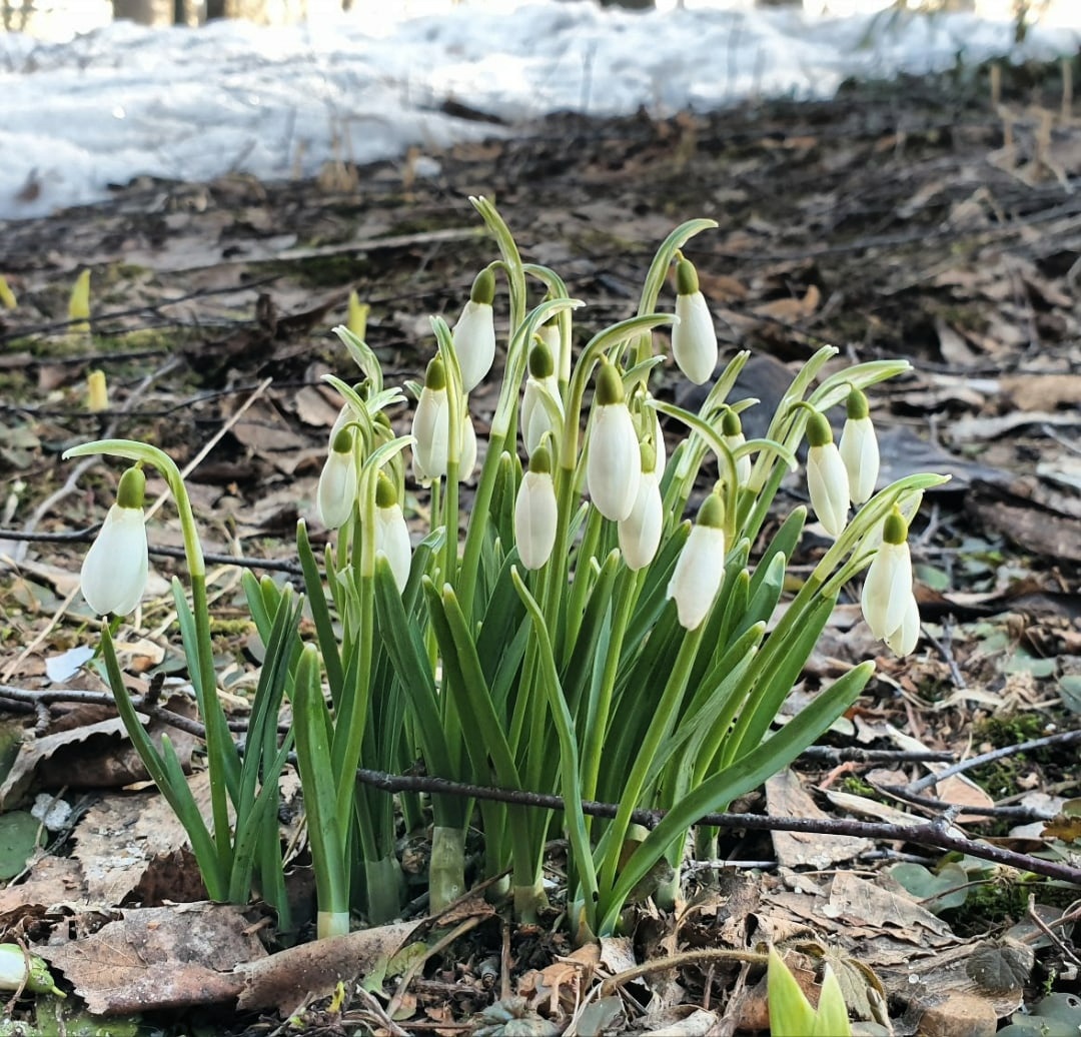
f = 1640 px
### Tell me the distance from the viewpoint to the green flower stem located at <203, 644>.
26.8 cm

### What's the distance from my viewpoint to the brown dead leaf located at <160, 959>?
27.6 cm

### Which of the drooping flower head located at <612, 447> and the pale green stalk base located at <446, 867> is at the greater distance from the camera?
The pale green stalk base

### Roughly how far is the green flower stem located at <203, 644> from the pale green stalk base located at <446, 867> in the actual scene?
6.0 cm

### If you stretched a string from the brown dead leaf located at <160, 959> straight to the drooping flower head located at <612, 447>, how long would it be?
11.8 cm

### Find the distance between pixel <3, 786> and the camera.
33.2 cm

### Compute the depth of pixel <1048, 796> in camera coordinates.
35.4 cm

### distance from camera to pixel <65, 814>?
33.6 cm

